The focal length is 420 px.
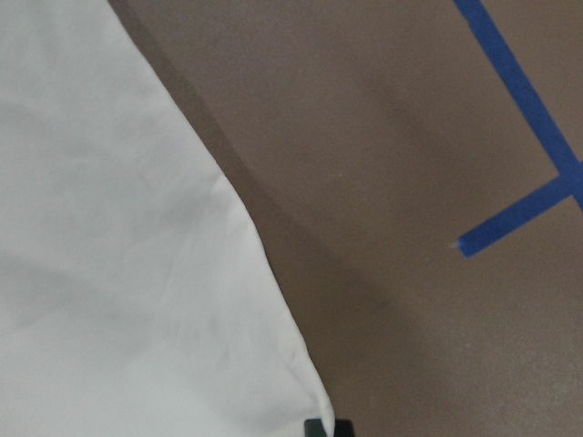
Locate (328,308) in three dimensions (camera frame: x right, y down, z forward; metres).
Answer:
(0.016, 0.041, 0.189)

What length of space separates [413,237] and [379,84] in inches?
2.75

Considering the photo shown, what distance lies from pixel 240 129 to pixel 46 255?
0.105 m

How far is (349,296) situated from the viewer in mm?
189

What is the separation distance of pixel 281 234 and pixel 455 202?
79 mm

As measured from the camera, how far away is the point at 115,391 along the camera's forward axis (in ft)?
0.620

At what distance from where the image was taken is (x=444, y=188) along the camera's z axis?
18.7 centimetres

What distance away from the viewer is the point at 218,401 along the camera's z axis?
0.591 ft

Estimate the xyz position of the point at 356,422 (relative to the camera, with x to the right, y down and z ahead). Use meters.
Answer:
(0.029, 0.093, 0.189)

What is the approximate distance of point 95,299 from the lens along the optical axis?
190mm

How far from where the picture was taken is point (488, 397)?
0.188 m

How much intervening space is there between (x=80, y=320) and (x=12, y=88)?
4.32 inches

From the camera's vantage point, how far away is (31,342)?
0.191 meters

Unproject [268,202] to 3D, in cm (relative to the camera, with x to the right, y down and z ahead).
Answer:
(-1.1, -0.7, 18.9)

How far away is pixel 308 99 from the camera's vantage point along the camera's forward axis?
0.618 ft

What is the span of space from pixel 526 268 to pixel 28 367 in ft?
0.749

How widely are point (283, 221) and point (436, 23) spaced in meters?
0.111

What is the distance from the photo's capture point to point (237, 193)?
7.45 inches
